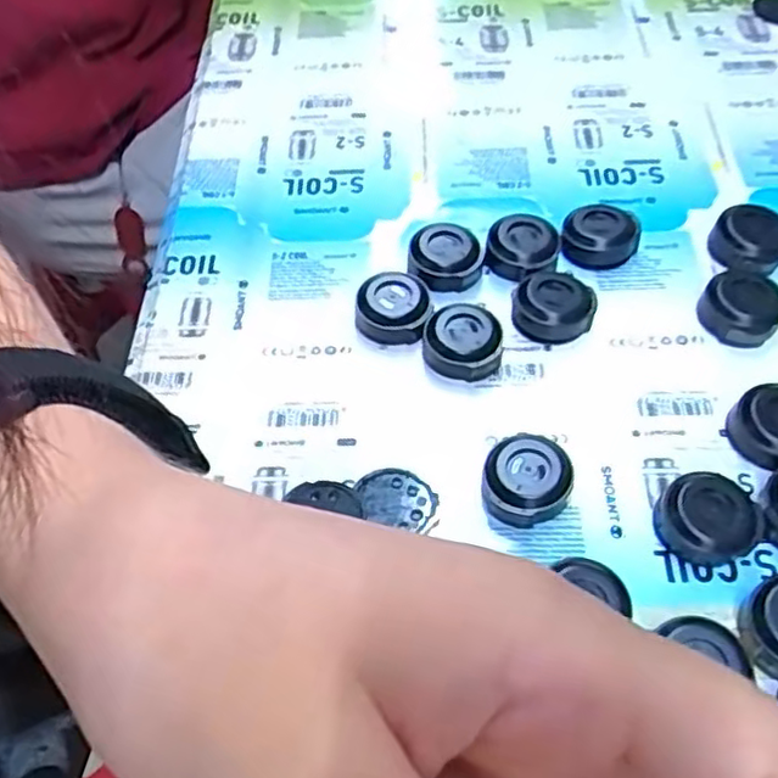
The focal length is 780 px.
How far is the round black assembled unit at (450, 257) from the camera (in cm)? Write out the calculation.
Edge pixels: (408, 257), (483, 257)
Real span ≈ 3.1 cm
Span in pixels = 483 − 408 = 75 px
Depth = focal length × real span / span in pixels = 780 × 3.1 / 75 = 32.2 cm
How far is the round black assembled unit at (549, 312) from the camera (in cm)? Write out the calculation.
Edge pixels: (511, 308), (596, 308)
Real span ≈ 3.3 cm
Span in pixels = 596 − 511 = 85 px
Depth = focal length × real span / span in pixels = 780 × 3.3 / 85 = 30.3 cm
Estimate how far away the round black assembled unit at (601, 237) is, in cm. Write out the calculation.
Edge pixels: (560, 236), (640, 236)
Real span ≈ 3.3 cm
Span in pixels = 640 − 560 = 80 px
Depth = focal length × real span / span in pixels = 780 × 3.3 / 80 = 32.2 cm
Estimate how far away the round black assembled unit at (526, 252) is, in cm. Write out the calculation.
Edge pixels: (485, 248), (559, 248)
Real span ≈ 3.1 cm
Span in pixels = 559 − 485 = 74 px
Depth = focal length × real span / span in pixels = 780 × 3.1 / 74 = 32.7 cm
